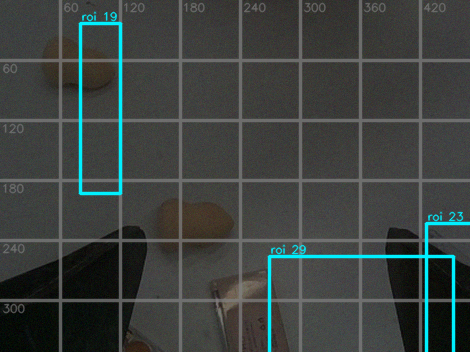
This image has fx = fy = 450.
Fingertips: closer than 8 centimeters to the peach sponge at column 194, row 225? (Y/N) N.
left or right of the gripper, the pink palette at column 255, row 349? left
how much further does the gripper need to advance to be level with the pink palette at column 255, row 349 Looks like 2.9 centimeters.
